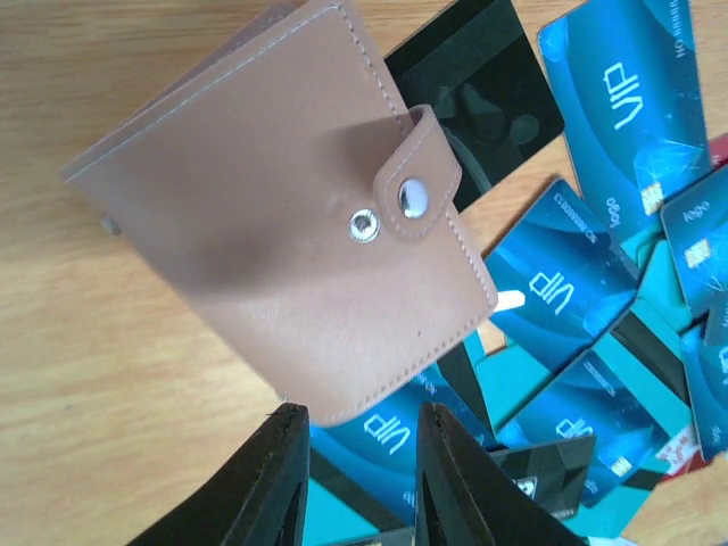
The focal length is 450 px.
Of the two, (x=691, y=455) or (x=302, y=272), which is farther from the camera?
(x=691, y=455)

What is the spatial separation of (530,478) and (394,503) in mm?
64

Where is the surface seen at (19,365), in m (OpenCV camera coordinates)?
(-0.100, 0.028, 0.129)

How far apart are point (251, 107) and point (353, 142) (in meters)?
0.026

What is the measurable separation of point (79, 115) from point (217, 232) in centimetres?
4.6

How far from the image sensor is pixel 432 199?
111 millimetres

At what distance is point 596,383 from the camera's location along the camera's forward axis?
0.189m

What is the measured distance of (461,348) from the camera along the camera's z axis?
0.169 m

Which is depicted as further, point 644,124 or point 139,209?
point 644,124

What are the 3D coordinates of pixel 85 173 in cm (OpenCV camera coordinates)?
(-6.4, -2.3, 10.3)

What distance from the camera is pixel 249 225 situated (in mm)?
113

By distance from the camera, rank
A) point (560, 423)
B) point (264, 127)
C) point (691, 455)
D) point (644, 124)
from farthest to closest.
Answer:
point (691, 455), point (560, 423), point (644, 124), point (264, 127)

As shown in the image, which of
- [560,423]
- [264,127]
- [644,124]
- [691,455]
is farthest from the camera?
[691,455]

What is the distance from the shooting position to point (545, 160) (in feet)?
0.493

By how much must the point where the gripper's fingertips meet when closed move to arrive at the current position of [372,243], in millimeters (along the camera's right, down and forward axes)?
(3, -41, 27)

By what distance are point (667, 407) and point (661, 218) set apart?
0.313 feet

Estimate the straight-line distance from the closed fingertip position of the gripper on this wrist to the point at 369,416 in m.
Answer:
0.076

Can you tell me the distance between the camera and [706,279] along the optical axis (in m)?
0.181

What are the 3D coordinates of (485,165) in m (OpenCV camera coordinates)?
(0.041, -0.034, 0.144)

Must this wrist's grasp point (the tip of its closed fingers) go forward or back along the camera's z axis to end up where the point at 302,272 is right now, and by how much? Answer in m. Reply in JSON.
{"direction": "forward", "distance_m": 0.026}

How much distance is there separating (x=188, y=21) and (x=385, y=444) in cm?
15.5

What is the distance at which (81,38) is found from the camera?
105 mm

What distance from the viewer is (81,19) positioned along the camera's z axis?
0.104 meters

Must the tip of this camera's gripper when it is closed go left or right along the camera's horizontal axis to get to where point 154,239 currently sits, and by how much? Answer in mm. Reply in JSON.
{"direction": "left", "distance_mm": 52}

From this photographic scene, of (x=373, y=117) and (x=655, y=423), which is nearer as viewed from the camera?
(x=373, y=117)

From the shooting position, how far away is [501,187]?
14.9cm

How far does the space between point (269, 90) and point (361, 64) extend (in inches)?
0.92
